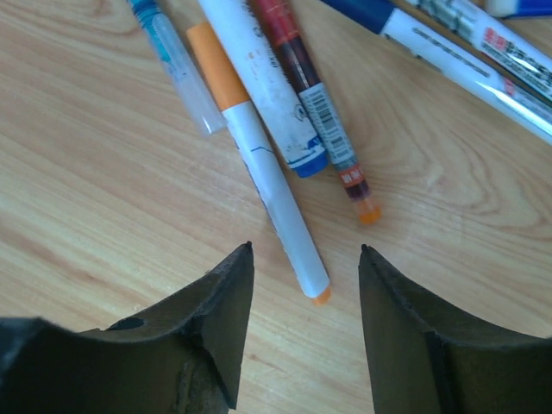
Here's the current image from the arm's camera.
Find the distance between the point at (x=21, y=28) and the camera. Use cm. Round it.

16 cm

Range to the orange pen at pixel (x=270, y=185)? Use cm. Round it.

15 cm

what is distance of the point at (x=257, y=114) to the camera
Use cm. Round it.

15 cm

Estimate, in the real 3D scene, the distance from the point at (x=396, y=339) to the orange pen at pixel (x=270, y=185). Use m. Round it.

0.08 m

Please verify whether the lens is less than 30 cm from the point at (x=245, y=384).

Yes

